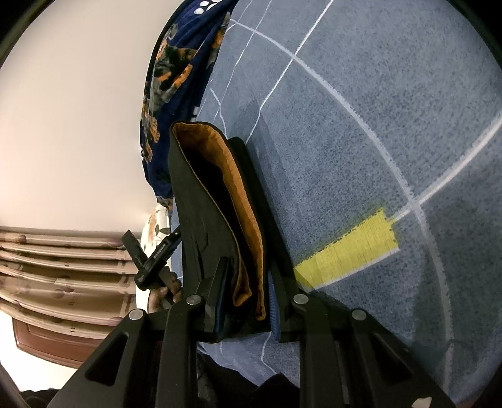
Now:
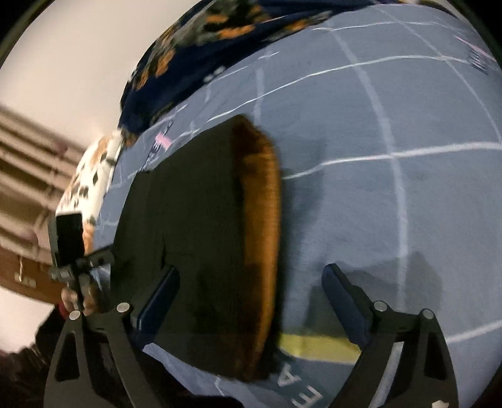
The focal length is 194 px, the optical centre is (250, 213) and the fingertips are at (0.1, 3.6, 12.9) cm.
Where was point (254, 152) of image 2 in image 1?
[206, 137]
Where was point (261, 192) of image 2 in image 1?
[224, 158]
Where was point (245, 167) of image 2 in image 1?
[210, 151]
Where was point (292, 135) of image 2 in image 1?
[241, 110]
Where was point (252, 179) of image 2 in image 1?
[218, 155]
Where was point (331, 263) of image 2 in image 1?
[296, 168]
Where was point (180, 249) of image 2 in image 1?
[204, 242]
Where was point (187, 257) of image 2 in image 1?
[209, 245]
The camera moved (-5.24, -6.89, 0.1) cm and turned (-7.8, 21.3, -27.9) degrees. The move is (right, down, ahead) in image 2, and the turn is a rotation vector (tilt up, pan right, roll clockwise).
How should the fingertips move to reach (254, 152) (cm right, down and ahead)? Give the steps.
Match in image 1: (206, 137)
Lens distortion: small
Corrected for the turn = (206, 137) rotated by (7.8, -21.3, 27.9) degrees = (176, 58)
Shift in y = 58 − 152 = -94 px
Pixels from centre = 58 − 213 = -155 px
Depth = (focal length × move down − pixels from centre × move ahead) / shift = (194 × (-6.89) − (-155) × 0.1) / (-94) = (-1336.66 − (-15.5)) / (-94) = -1321.16 / (-94) = 14.1 cm
Right of the camera ≈ 0.4 cm
Down from the camera ≈ -4.6 cm
Offset = (right, down, depth) − fingertips = (0.4, -4.6, 14.1) − (0.1, 3.6, 12.9) = (0.3, -8.2, 1.2) cm
Would the fingertips close on that exact spot? no
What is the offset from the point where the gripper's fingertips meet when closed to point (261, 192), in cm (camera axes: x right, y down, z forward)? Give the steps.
Match in image 1: (224, 158)
Lens distortion: small
Corrected for the turn = (224, 158) rotated by (7.8, -21.3, 27.9) degrees = (185, 96)
Shift in y = 96 − 192 = -96 px
Pixels from centre = 96 − 213 = -117 px
Depth = (focal length × move down − pixels from centre × move ahead) / shift = (194 × (-6.89) − (-117) × 0.1) / (-96) = (-1336.66 − (-11.7)) / (-96) = -1324.96 / (-96) = 13.8 cm
Right of the camera = (x − centre x) × depth / focal length = (261 − 250) × 13.8 / 194 = 0.8 cm
Down from the camera = (y − centre y) × depth / focal length = (192 − 213) × 13.8 / 194 = -1.5 cm
Offset = (right, down, depth) − fingertips = (0.8, -1.5, 13.8) − (0.1, 3.6, 12.9) = (0.7, -5.1, 0.9) cm
Would the fingertips close on that exact spot? no
